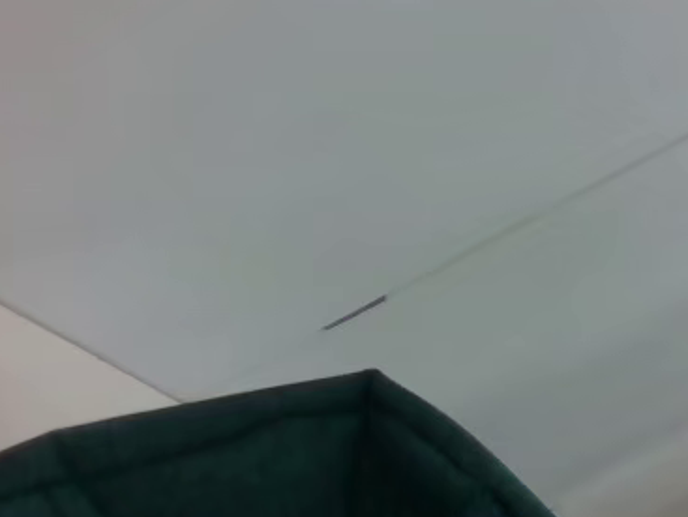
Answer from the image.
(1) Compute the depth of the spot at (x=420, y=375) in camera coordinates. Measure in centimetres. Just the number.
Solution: 81.2
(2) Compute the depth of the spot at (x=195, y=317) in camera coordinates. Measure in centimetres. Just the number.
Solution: 62.4
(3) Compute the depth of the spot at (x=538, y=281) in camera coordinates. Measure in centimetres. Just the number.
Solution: 74.3
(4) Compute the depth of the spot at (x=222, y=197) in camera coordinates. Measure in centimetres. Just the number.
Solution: 53.6
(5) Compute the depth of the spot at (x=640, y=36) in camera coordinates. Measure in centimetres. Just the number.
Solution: 54.3
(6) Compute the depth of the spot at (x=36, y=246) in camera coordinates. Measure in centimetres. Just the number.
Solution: 52.0
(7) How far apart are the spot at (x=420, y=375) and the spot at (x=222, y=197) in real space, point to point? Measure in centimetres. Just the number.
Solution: 31.8
